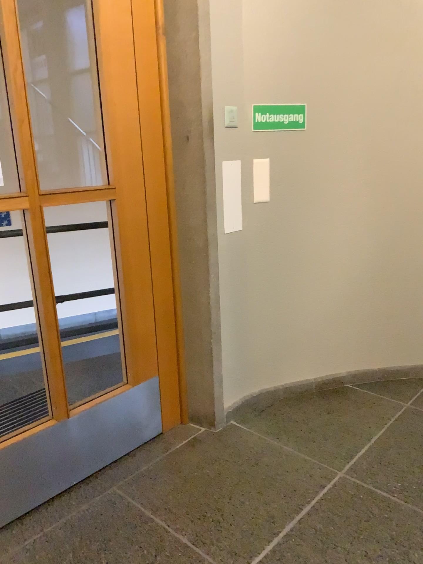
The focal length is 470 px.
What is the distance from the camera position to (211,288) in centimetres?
217

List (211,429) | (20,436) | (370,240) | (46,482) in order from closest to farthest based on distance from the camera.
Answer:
1. (20,436)
2. (46,482)
3. (211,429)
4. (370,240)

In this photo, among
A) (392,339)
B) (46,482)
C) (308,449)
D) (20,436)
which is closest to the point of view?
(20,436)

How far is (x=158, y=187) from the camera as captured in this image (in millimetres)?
2088

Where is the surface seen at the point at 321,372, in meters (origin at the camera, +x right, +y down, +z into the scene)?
(0.64, 0.56, 2.71)

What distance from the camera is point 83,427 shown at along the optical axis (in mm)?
1966

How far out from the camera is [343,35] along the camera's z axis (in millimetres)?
2297

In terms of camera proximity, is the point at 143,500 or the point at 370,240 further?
the point at 370,240

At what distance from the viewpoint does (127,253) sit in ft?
6.53

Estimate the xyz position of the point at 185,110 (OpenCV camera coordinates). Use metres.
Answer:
(-0.11, -0.70, 1.98)

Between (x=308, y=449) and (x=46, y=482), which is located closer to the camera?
(x=46, y=482)

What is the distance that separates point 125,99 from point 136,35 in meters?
0.29

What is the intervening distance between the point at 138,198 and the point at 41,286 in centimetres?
55

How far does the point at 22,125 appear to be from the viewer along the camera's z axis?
1.65m

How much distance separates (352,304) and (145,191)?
1.35 metres

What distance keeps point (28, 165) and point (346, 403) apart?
1948mm

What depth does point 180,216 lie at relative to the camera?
2.11m

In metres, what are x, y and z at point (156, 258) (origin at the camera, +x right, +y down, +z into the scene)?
(-0.25, -0.08, 2.14)

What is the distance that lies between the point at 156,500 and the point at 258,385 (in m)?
0.88

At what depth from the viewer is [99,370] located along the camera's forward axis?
2986 millimetres

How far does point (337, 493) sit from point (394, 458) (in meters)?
0.37

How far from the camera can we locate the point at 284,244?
2.43 metres

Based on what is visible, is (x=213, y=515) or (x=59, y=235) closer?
(x=213, y=515)
